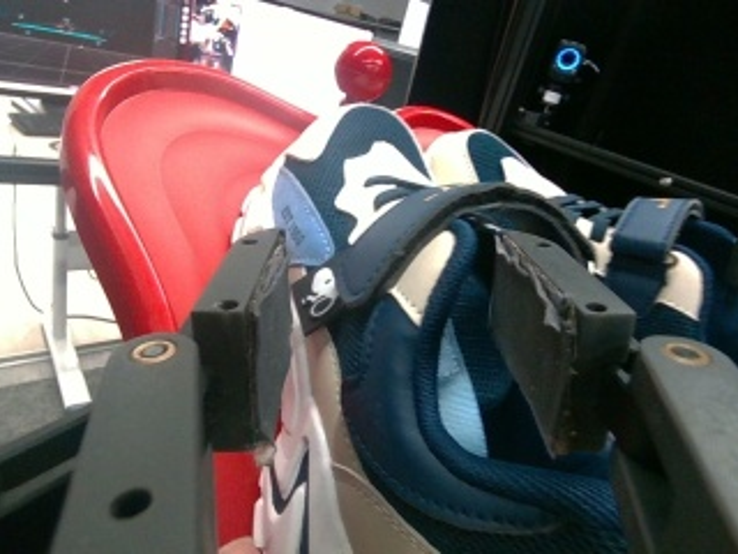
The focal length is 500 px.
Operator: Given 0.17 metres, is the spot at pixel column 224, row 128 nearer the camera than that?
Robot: No
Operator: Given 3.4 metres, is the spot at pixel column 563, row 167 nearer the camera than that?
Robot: Yes
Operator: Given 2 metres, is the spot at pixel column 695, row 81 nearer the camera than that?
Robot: Yes
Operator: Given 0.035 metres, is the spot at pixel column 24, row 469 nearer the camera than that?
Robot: No
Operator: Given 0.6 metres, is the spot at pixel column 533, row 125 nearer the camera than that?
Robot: No
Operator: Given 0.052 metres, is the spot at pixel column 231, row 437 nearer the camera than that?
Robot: No
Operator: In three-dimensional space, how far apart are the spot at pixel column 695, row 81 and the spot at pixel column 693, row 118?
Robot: 0.09 metres
